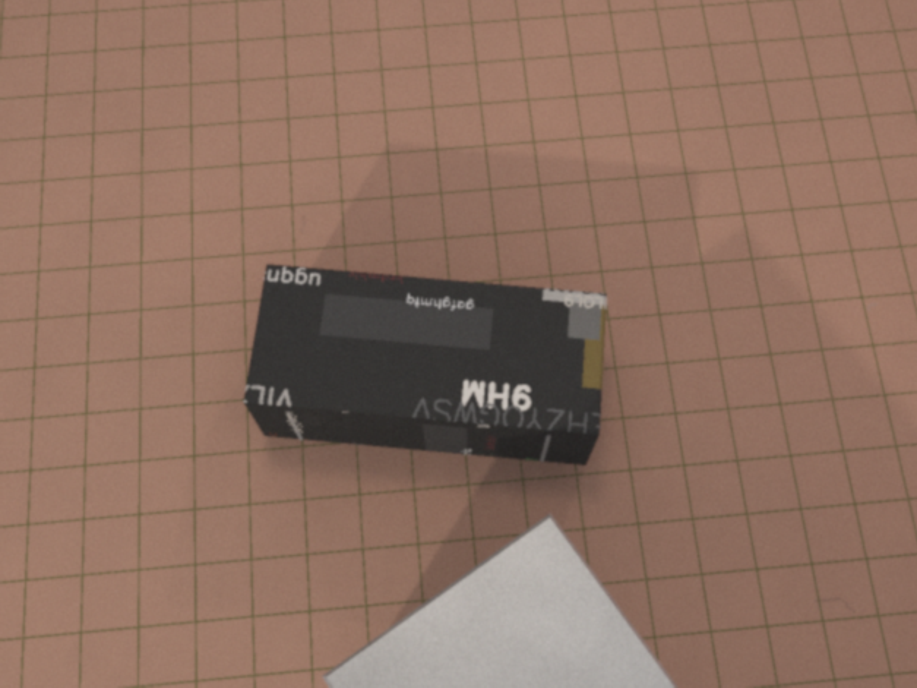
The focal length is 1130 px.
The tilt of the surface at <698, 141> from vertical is 90°.
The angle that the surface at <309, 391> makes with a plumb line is 90°.
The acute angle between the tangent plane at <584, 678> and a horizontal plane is 0°.
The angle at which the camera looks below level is 70°.
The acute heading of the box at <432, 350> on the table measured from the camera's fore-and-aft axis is 84°.
